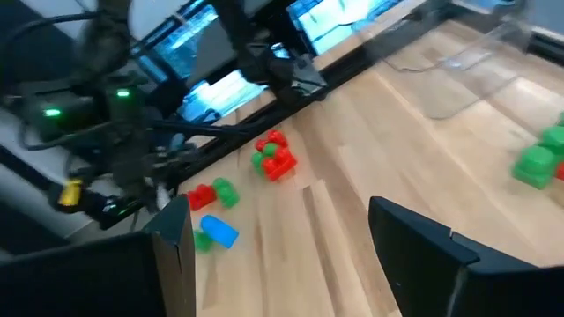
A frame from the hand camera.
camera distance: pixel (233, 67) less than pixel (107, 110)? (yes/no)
No.

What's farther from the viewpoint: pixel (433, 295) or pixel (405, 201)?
Pixel (405, 201).

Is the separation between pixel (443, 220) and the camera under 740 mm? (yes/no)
Yes.

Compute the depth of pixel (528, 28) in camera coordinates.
364 mm.

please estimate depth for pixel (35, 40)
2159 mm.

